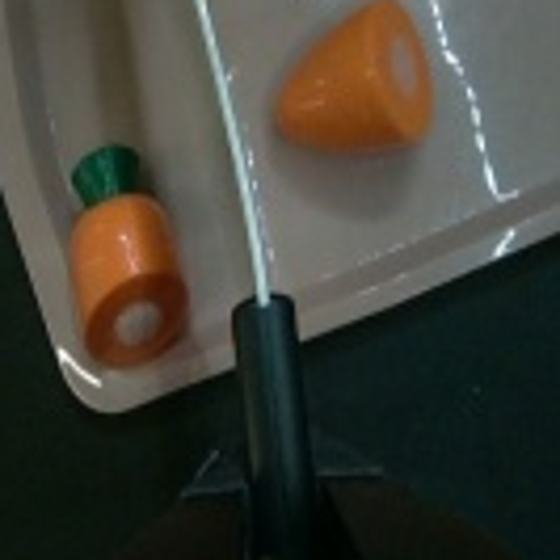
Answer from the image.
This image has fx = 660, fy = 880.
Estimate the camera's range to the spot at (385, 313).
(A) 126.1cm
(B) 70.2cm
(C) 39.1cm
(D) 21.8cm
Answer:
(D)
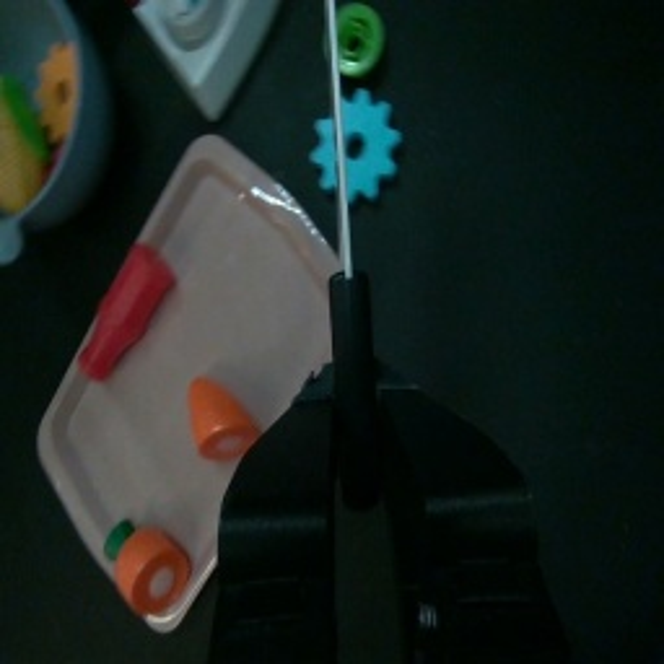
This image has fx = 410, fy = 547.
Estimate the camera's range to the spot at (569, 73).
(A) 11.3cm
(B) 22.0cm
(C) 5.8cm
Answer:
(B)
